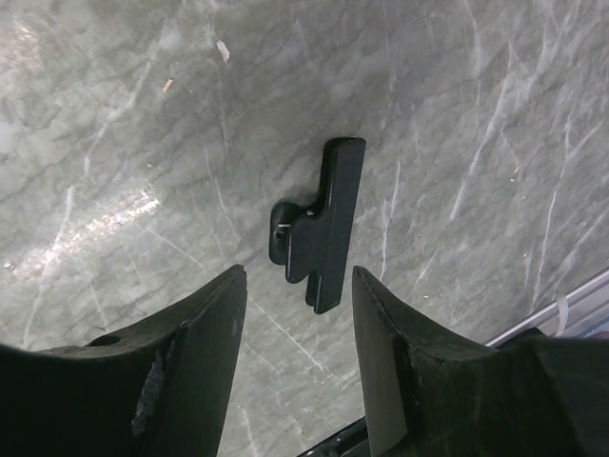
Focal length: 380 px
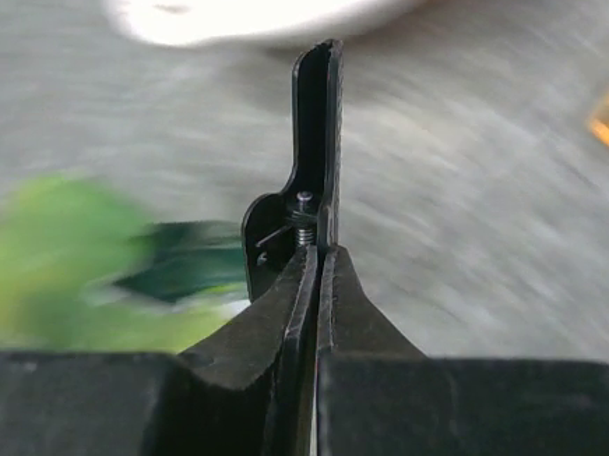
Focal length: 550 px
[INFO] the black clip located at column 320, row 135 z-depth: 148 millimetres
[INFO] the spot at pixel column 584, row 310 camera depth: 383 millimetres
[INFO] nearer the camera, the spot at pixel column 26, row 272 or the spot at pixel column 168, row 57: the spot at pixel column 26, row 272
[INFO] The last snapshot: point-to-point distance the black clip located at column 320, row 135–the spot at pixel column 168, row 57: 441 millimetres
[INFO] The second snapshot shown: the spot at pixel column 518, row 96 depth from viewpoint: 406 millimetres
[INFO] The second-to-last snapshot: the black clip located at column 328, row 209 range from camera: 182 millimetres
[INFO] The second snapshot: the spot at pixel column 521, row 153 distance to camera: 404 millimetres
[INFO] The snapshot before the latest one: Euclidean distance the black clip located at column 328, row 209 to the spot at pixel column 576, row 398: 154 millimetres
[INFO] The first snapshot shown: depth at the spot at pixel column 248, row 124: 161 millimetres
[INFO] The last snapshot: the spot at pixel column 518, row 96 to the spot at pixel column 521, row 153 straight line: 44 millimetres
